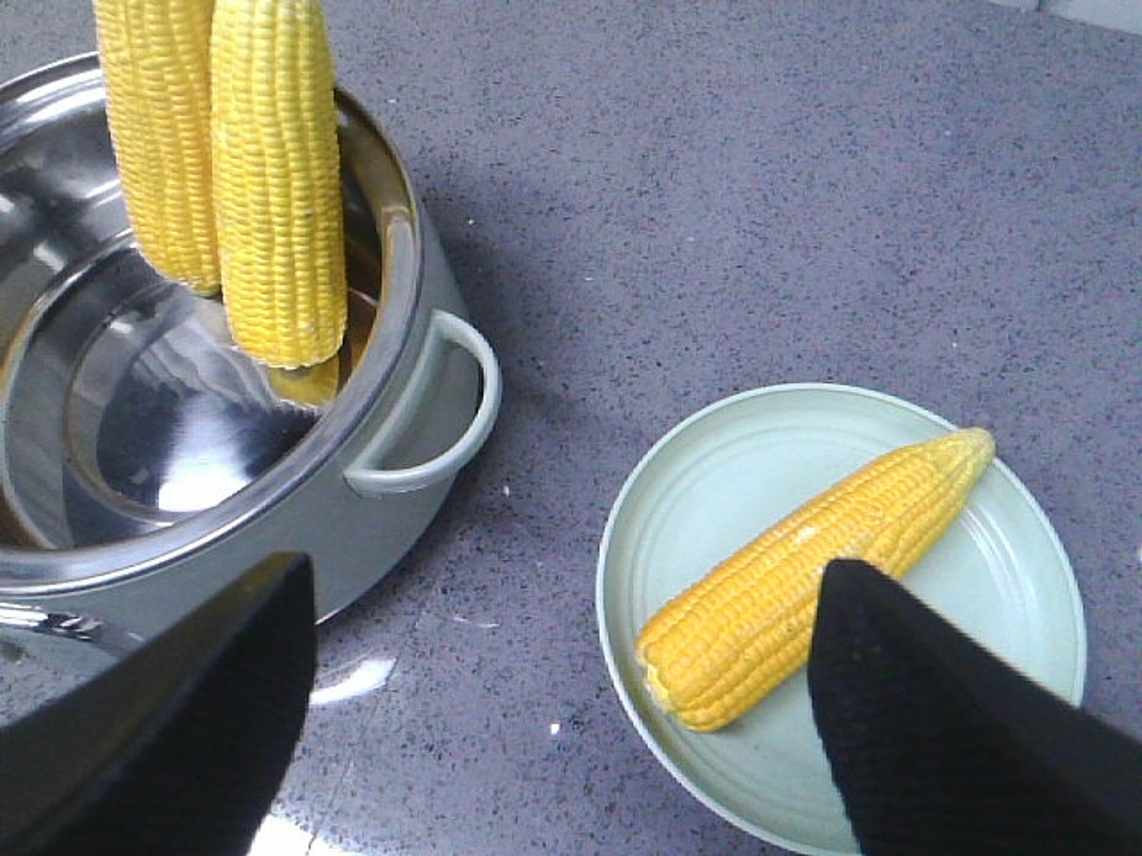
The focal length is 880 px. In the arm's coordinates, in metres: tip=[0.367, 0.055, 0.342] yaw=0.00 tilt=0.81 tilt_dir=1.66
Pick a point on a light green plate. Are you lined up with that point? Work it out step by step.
Light green plate: at (746, 459)
Where the gripper would land, going straight down: (615, 754)
Offset right in the picture ~ 0.063 m
Offset up in the picture ~ 0.127 m
Picture right, in the arm's axes = (cos(yaw), sin(yaw)) = (cos(0.00), sin(0.00)) = (1.000, 0.000)
Picture up, in the arm's axes = (-sin(yaw), cos(yaw)) = (0.000, 1.000)
Move = offset right * picture right + offset up * picture up = 0.063 * (1.000, 0.000) + 0.127 * (0.000, 1.000) = (0.063, 0.127) m
Target = tip + move = (0.367, 0.055) + (0.063, 0.127) = (0.430, 0.182) m
Length of the move = sqrt(0.063**2 + 0.127**2) = 0.142 m
Lined up (within 0.02 m)? 0.142 >= 0.02, so no
